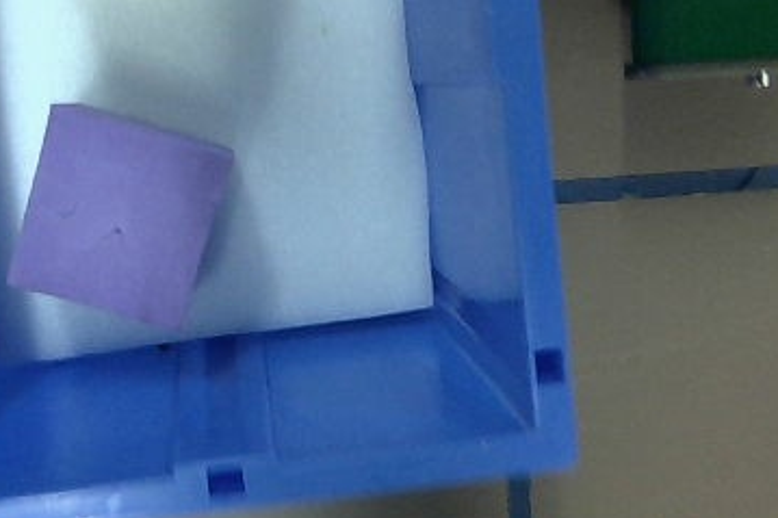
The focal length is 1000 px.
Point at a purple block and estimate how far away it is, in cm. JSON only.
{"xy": [126, 196], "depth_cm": 26.7}
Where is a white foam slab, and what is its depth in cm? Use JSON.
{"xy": [271, 55], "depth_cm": 31.0}
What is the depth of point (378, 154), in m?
0.314
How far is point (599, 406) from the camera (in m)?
0.380
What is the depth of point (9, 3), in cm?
30.5
